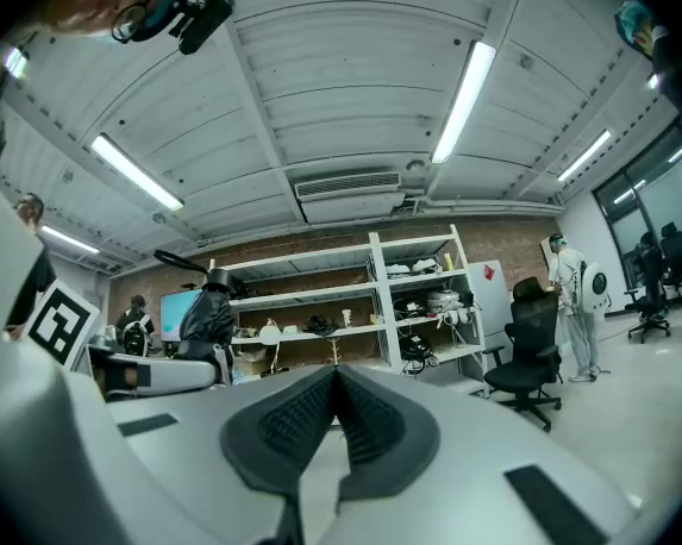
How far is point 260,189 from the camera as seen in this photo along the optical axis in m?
2.179

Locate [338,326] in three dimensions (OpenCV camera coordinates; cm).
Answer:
(-2.4, 54.3, 175.4)

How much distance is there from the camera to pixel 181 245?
8.967 feet

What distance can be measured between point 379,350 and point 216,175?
9.696 ft

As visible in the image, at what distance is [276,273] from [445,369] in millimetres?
2628

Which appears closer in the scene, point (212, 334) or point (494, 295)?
point (212, 334)

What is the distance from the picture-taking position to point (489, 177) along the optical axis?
87.54 inches

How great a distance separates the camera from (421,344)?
1.656m

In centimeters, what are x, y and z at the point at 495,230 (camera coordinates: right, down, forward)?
(271.7, -76.9, 256.9)

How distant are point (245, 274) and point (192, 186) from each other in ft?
4.450

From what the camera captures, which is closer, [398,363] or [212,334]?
[212,334]

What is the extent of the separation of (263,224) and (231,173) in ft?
3.835

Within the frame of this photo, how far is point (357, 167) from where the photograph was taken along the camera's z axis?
81.57 inches

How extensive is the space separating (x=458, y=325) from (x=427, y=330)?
0.404 m

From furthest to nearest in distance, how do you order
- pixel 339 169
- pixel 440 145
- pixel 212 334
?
1. pixel 339 169
2. pixel 440 145
3. pixel 212 334

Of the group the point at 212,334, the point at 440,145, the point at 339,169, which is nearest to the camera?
the point at 212,334

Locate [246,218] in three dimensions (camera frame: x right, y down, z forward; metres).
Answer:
(-1.525, -0.891, 2.686)

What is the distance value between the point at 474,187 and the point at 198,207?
435.6 centimetres

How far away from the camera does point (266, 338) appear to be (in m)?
1.017

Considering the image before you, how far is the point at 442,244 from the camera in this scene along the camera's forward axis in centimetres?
203.4

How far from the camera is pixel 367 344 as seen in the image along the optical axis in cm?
219.1

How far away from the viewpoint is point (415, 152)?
185.5cm

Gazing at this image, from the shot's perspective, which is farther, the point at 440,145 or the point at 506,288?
the point at 506,288
